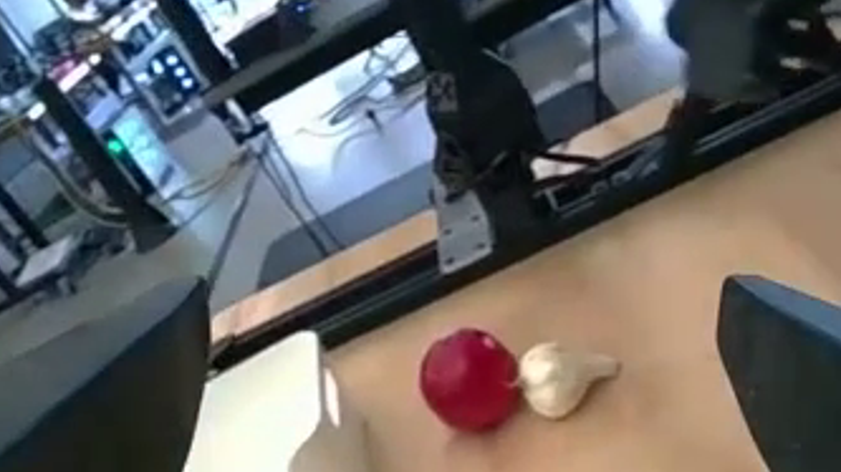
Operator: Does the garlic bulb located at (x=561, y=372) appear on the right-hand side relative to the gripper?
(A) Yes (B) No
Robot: (A)
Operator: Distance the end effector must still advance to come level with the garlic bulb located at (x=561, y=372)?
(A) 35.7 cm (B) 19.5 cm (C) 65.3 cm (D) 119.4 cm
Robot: (A)
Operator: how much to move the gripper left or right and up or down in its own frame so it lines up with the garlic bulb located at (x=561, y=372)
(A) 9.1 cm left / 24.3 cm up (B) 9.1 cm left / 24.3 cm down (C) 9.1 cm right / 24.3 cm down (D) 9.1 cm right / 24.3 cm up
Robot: (C)
